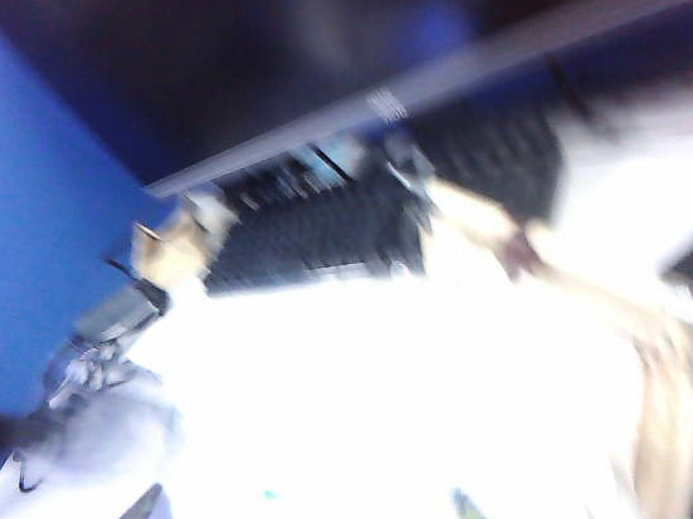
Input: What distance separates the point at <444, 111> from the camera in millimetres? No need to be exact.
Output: 611 millimeters.
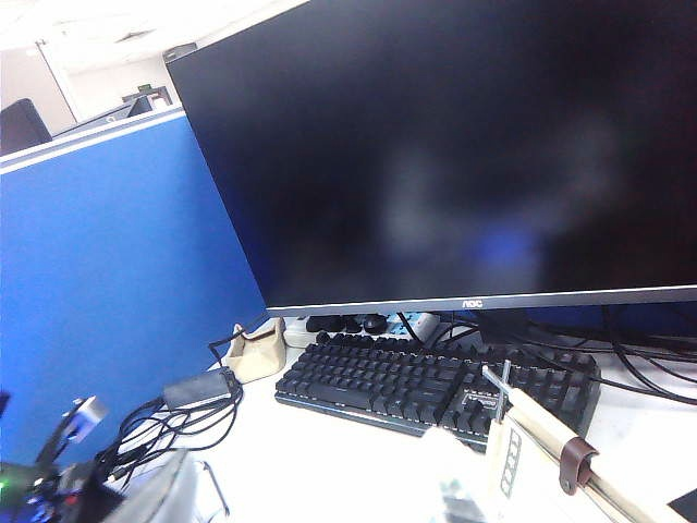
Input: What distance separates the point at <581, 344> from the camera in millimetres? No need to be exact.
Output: 668 millimeters.
